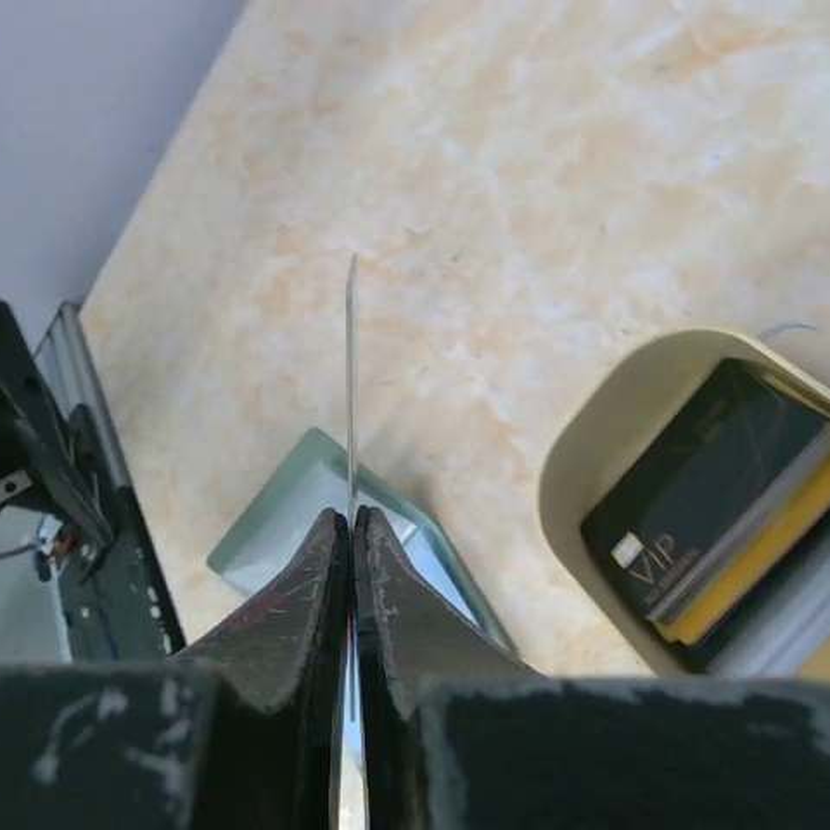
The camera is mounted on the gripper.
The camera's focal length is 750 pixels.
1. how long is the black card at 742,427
Maybe 3.3 inches.
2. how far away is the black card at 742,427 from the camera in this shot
9.8 inches.
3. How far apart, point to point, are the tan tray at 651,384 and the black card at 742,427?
That's roughly 1.5 inches.
